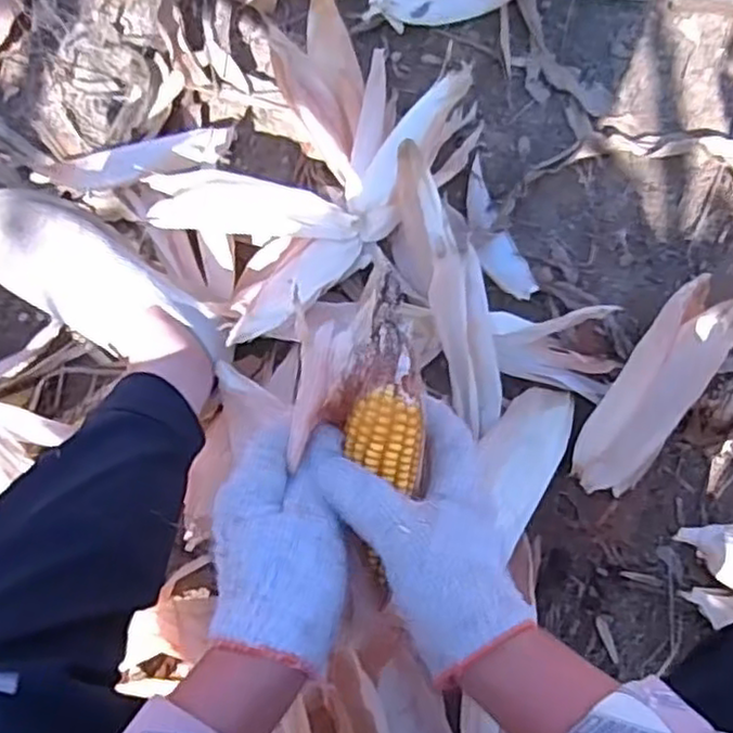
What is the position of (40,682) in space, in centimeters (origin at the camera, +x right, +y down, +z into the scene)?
(-16.0, 15.6, 37.0)

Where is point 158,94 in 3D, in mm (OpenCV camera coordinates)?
(-239, -314, 894)

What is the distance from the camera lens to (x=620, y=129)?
827 millimetres

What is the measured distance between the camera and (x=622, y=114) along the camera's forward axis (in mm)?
825

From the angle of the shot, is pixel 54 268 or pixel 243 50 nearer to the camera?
pixel 54 268

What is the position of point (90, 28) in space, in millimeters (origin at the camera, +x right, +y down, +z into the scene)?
(-336, -413, 955)

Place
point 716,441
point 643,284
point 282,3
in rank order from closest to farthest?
point 716,441
point 643,284
point 282,3

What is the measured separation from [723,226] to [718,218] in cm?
1.1

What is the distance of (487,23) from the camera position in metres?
0.87

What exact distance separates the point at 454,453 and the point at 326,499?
0.08 metres

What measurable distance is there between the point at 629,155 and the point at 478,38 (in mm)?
230

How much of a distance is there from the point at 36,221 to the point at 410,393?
0.37m

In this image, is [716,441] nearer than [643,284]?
Yes

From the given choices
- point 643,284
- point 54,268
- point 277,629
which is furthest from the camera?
point 643,284

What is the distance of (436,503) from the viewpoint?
1.232 ft

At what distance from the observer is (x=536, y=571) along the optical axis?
0.68 m

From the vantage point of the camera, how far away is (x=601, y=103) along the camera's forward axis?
83.8 cm

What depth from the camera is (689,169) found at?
0.80 meters

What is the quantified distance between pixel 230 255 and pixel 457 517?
0.48m

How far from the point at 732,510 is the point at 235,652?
0.55m

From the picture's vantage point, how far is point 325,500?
36.7 centimetres

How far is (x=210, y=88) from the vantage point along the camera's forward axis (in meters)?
0.91

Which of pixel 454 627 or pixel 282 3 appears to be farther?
pixel 282 3
